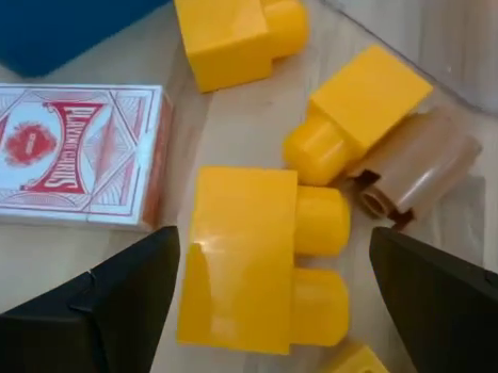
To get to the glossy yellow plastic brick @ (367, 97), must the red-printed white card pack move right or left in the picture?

right

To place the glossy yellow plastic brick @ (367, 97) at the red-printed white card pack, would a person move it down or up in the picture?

down

